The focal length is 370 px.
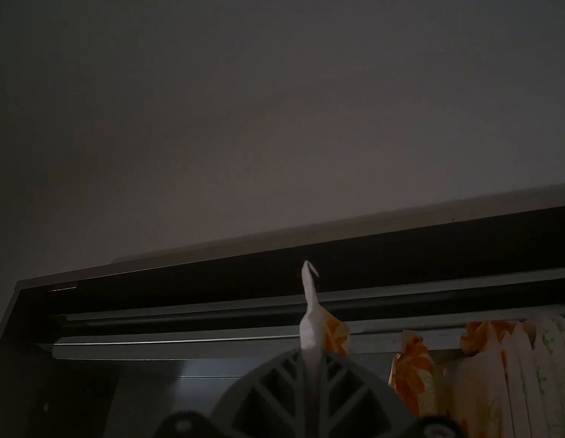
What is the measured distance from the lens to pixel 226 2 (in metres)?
0.386

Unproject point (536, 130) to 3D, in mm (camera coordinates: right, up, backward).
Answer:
(206, 75, -272)

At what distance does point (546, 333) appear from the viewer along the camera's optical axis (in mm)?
142

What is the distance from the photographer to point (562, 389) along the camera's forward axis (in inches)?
4.89

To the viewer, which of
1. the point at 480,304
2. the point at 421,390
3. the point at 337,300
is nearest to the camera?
the point at 421,390

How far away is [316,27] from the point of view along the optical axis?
0.392 metres

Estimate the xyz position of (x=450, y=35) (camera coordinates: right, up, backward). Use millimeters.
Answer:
(178, 200, -374)

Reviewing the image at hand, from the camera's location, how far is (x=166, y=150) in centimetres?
49.2

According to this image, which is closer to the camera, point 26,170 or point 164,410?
point 164,410

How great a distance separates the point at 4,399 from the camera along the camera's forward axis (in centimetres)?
27.6

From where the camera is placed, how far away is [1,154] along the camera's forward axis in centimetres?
56.5

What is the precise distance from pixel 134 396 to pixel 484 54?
49.4 cm

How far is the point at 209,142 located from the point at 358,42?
208mm

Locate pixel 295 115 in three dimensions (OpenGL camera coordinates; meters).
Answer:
(0.015, 0.117, -0.417)

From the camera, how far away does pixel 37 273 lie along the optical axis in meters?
0.445

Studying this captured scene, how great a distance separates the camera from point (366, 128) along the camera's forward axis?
355mm

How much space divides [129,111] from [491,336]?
1.622ft

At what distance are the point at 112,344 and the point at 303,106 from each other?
31.3 cm

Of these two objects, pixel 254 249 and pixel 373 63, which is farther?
pixel 373 63

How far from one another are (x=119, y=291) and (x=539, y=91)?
400 millimetres

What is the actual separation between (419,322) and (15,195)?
71.9 centimetres

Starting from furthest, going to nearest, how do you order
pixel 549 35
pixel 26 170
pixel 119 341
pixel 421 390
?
1. pixel 26 170
2. pixel 549 35
3. pixel 119 341
4. pixel 421 390
